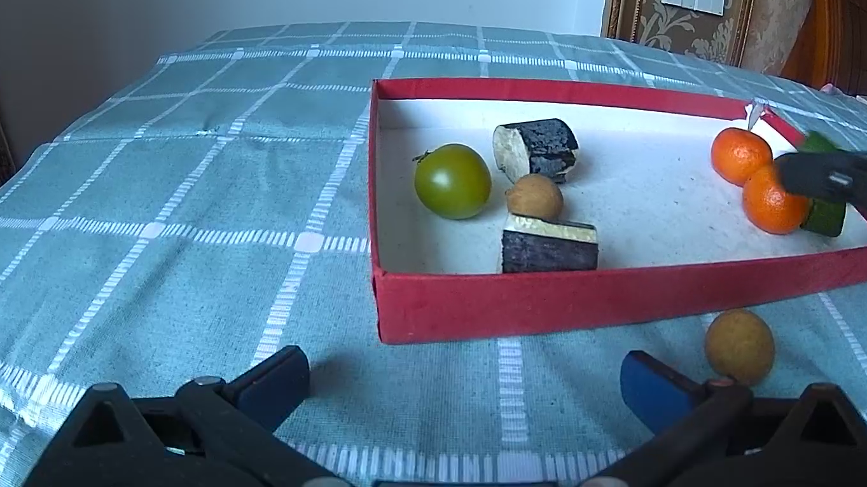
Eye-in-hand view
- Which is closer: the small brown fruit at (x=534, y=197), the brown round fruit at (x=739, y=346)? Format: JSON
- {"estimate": "brown round fruit"}
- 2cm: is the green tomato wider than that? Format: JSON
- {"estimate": true}
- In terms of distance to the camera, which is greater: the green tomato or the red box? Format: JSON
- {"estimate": "green tomato"}
